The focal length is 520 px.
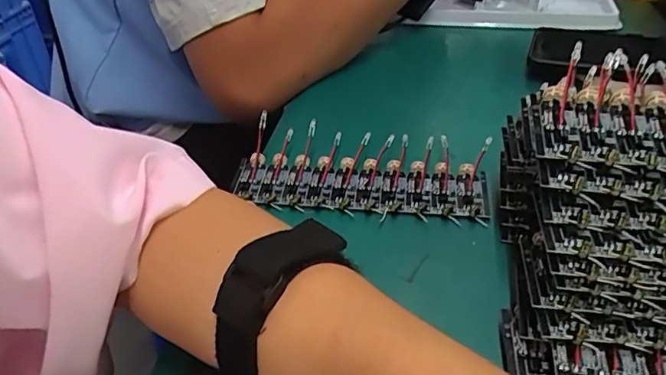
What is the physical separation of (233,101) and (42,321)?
267mm

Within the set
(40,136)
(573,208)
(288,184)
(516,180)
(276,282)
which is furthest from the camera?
(288,184)

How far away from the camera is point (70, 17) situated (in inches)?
24.49

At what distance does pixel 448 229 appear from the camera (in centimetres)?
31.5

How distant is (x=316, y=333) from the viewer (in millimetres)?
159

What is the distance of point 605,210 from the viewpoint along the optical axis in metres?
0.23

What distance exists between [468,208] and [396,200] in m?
0.04

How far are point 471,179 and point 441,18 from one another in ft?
0.97

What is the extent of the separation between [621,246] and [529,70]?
0.28 meters

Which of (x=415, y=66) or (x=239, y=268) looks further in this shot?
(x=415, y=66)

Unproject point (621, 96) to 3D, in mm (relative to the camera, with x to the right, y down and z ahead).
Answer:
(140, -44, 254)

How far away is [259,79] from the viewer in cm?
41.9

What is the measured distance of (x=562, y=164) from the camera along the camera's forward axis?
0.23m

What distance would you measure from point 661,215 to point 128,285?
22.9cm

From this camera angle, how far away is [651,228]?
223 millimetres

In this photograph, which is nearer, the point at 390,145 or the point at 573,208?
the point at 573,208

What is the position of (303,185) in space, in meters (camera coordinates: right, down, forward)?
(-0.019, -0.001, 0.342)

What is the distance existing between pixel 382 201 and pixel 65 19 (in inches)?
20.08

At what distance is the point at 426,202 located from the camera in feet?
1.07

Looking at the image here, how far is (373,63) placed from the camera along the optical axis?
507 mm

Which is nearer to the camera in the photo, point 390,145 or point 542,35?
point 390,145

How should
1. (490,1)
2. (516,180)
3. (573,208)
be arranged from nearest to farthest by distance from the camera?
(573,208) → (516,180) → (490,1)

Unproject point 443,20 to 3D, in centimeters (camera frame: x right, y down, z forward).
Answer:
(12.2, -18.4, 57.3)
